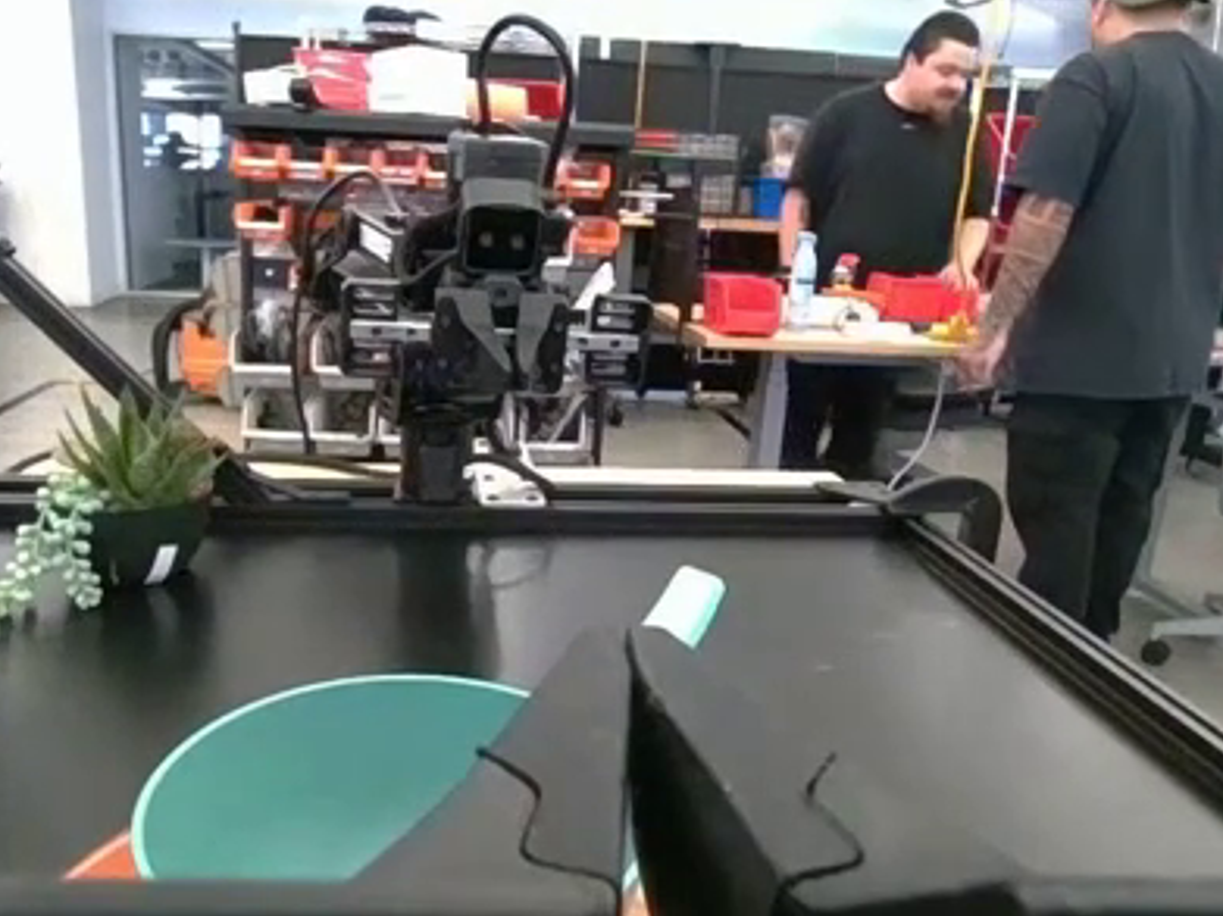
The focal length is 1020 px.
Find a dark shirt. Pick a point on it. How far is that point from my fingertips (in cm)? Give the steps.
Where the fingertips would meet: pixel (618, 669), depth ~ 10.9 cm
Dark shirt: pixel (1143, 242), depth ~ 172.9 cm
Ahead = object depth - fingertip depth = 172.9 - 10.9 = 162.0 cm
Right of the fingertips ~ 106.2 cm
Down from the fingertips ~ -45.8 cm
Distance = sqrt(ahead**2 + right**2 + down**2) = sqrt(162.0**2 + 106.2**2 + (-45.8)**2) = 199.0 cm
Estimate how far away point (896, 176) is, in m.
2.615
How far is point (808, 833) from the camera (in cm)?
6.2
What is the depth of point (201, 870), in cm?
31.3
